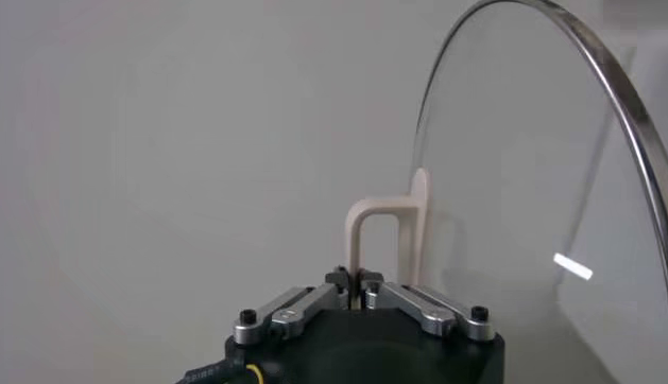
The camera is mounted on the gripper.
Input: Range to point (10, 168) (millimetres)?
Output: 582 mm or so.
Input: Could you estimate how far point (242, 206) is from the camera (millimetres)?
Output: Point (242, 206) sits about 573 mm away.
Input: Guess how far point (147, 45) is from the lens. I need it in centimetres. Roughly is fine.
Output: That's 50 cm.
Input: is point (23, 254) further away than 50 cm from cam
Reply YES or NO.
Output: YES
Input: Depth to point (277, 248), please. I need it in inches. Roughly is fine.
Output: Maybe 23 in.
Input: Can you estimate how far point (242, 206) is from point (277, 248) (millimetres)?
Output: Just about 93 mm.
